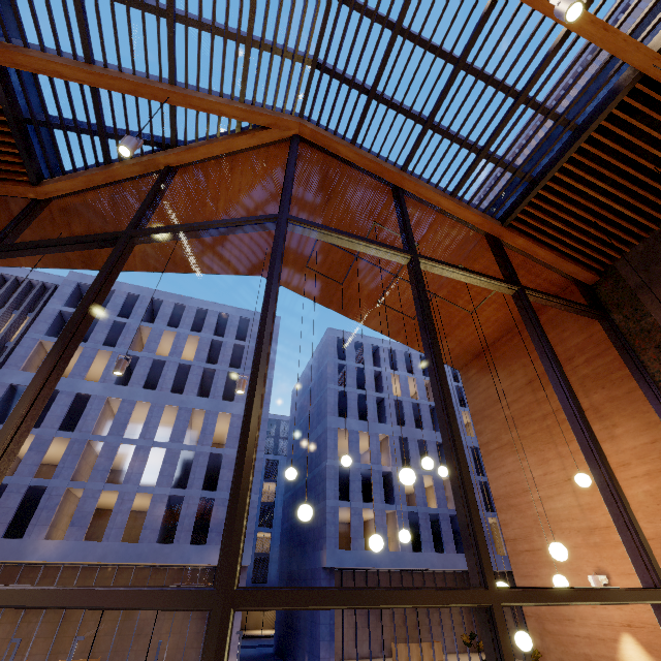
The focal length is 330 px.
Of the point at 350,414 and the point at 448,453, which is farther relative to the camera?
the point at 350,414

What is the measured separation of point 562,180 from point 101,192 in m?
8.21

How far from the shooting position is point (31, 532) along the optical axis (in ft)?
62.5

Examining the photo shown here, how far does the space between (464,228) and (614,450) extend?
4.65 metres

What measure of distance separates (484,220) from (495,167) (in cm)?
88

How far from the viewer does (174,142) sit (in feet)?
18.7

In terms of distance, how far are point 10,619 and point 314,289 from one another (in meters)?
31.9

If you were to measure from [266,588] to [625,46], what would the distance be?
22.7 feet

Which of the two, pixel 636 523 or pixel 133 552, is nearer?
pixel 636 523

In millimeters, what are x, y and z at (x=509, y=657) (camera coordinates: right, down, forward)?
(1265, 2308, 2334)

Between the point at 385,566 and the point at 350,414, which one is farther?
the point at 350,414

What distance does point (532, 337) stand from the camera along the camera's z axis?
197 inches

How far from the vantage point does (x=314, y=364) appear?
38156 mm

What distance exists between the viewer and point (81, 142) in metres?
5.34

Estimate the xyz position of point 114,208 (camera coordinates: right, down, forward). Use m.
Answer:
(-4.24, -2.40, 6.47)

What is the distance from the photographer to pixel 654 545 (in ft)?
15.6

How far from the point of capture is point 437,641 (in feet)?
89.8

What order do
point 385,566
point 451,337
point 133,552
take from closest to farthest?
1. point 451,337
2. point 133,552
3. point 385,566

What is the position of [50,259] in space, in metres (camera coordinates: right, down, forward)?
(-5.95, -1.50, 7.01)

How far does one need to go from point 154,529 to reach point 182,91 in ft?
80.2

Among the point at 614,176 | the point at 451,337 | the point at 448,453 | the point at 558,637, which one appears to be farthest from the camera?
the point at 451,337

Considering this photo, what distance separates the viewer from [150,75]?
508cm

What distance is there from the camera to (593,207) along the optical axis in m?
5.56
